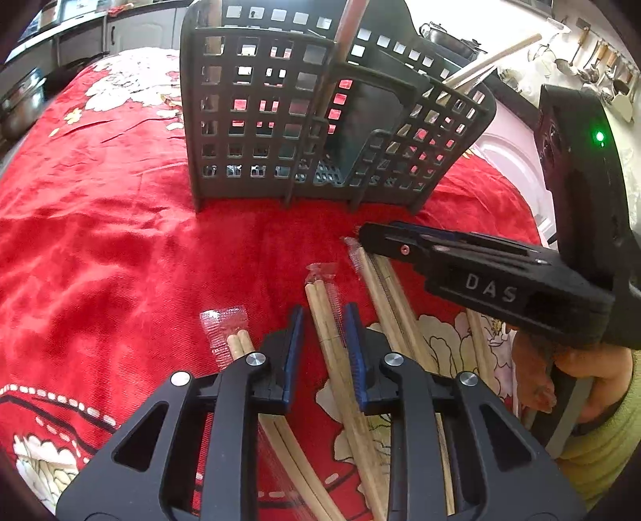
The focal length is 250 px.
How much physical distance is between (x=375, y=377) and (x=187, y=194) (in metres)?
0.144

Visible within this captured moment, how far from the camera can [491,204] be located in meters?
0.241

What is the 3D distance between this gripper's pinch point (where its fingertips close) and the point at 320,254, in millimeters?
37

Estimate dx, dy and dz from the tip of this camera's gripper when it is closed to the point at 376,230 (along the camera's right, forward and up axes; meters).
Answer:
(0.032, 0.008, 0.049)

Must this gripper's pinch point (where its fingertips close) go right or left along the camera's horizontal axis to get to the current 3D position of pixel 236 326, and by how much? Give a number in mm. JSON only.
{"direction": "left", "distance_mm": 38}

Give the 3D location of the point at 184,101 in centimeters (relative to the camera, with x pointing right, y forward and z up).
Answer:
(-6.1, 8.2, 6.9)

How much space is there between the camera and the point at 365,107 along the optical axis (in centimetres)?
14.6

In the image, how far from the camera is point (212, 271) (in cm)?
11.7

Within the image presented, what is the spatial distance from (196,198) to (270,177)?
0.046 m

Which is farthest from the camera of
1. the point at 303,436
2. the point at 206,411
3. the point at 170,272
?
the point at 170,272

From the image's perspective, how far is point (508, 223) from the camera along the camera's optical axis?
0.813ft

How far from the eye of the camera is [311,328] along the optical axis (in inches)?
4.63

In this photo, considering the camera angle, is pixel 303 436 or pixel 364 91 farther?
pixel 364 91

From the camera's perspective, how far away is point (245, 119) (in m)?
0.102

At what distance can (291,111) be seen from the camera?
106mm

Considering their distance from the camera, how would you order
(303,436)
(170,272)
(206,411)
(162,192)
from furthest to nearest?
(162,192)
(170,272)
(303,436)
(206,411)

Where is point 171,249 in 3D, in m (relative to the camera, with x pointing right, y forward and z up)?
(-0.079, 0.114, 0.003)

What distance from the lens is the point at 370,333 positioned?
0.315 ft

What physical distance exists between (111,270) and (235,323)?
75mm

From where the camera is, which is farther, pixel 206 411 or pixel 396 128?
pixel 396 128

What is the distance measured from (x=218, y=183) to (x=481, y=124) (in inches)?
6.80

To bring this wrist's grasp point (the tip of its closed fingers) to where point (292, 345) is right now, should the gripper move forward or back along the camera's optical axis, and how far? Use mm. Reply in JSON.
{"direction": "back", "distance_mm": 42}

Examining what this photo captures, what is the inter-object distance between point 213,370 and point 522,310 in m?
0.123

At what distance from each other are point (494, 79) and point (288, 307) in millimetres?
640

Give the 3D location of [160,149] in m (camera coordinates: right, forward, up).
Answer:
(-0.123, 0.149, 0.082)

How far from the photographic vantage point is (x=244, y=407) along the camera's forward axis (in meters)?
0.055

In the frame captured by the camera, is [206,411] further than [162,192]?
No
